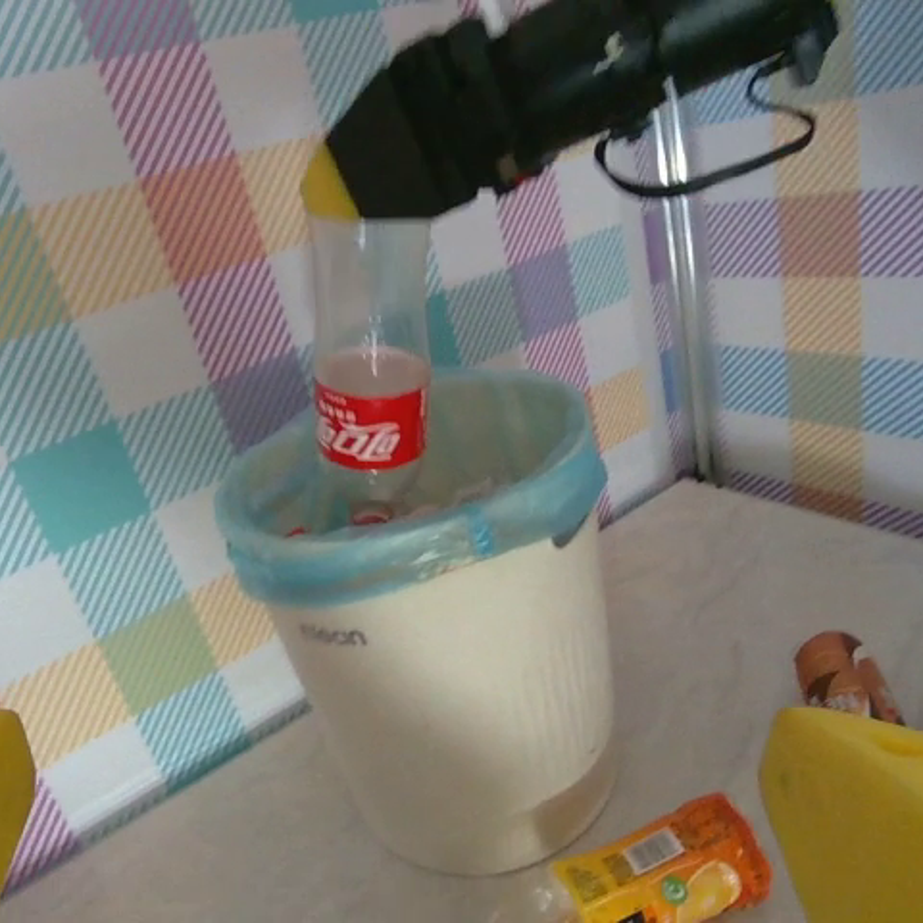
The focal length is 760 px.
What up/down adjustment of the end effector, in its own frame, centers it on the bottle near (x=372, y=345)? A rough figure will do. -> down: 0.03 metres
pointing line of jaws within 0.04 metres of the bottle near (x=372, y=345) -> yes
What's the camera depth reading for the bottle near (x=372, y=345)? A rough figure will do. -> 0.33 metres
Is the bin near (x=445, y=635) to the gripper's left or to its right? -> right
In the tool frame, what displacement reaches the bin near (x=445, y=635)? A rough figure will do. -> right: 0.03 metres, down: 0.21 metres, forward: 0.28 metres
